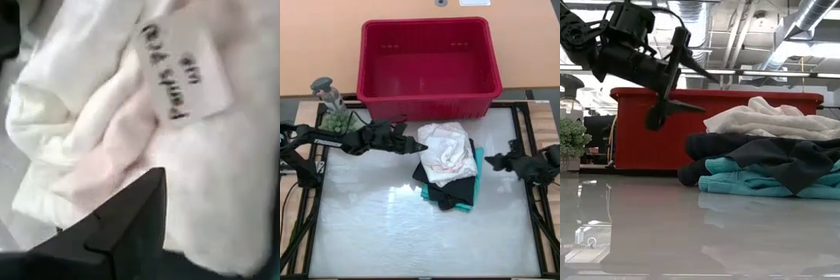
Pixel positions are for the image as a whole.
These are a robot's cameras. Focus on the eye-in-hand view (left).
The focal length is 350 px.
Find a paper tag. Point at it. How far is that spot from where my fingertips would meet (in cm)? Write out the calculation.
Where the fingertips would meet: at (227, 184), depth: about 10.9 cm
Paper tag: at (184, 75), depth: about 18.0 cm
Forward = object depth - fingertip depth = 18.0 - 10.9 = 7.1 cm
Right of the fingertips: about -1.5 cm
Down from the fingertips: about -4.4 cm
Straight-line distance = sqrt(forward^2 + right^2 + down^2) = sqrt(7.1^2 + (-1.5)^2 + (-4.4)^2) = 8.5 cm
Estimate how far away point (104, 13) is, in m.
0.208
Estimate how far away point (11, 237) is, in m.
0.488
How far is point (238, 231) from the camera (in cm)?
18.2
